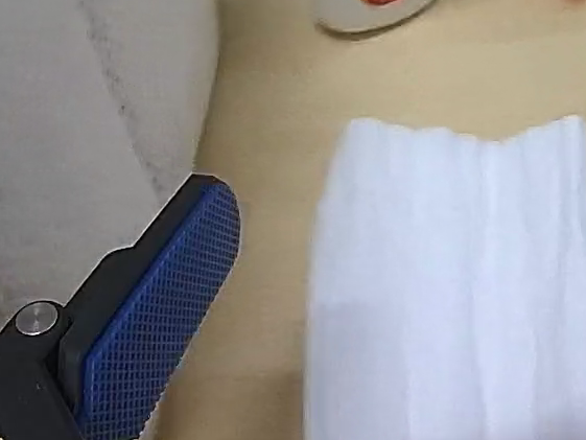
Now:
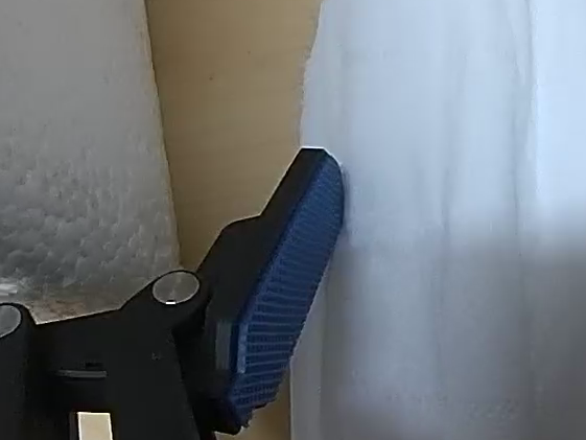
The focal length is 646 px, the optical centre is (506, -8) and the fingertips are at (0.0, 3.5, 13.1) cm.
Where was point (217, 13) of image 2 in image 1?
[253, 159]
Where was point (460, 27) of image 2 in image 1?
[431, 188]
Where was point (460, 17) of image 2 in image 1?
[429, 173]
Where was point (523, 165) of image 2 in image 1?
[475, 281]
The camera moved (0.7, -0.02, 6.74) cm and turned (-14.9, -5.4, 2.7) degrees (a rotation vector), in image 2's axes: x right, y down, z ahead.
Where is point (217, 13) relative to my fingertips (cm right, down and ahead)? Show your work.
Match in image 1: (253, 159)
Lens distortion: noticeable, but triangulation still works here
Without the rotation = (253, 159) rotated by (14.9, 5.4, -2.7) degrees = (332, -5)
Shift in x = 332 - 217 = 115 px
Pixels from centre = 332 - 506 = -174 px
Depth = (focal length · move right - pixels from centre · move ahead) / shift = (646 · 0.7 - (-174) · 6.74) / 115 = (452.2 - (-1172.76)) / 115 = 1624.96 / 115 = 14.1 cm
Right of the camera ≈ -6.8 cm
Down from the camera ≈ 0.5 cm
From the fingertips = (right, down, depth) - fingertips = (-6.8, 0.5, 14.1) - (0.0, 3.5, 13.1) = (-6.8, -3.0, 1.0) cm
Would closing now pinch that exact spot? no
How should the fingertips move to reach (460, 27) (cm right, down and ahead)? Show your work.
Match in image 1: (431, 188)
Lens distortion: small
Without the rotation = (431, 188) rotated by (14.9, 5.4, -2.7) degrees = (499, 15)
Shift in x = 499 - 460 = 39 px
Pixels from centre = 499 - 506 = -7 px
Depth = (focal length · move right - pixels from centre · move ahead) / shift = (646 · 0.7 - (-7) · 6.74) / 39 = (452.2 - (-47.18)) / 39 = 499.38 / 39 = 12.8 cm
Right of the camera = (x - centre x) · depth / focal length = (460 - 506) · 12.8 / 646 = -0.9 cm
Down from the camera = (y - centre y) · depth / focal length = (27 - (-8)) · 12.8 / 646 = 0.7 cm
From the fingertips = (right, down, depth) - fingertips = (-0.9, 0.7, 12.8) - (0.0, 3.5, 13.1) = (-0.9, -2.8, -0.3) cm
Would closing now pinch that exact spot? no
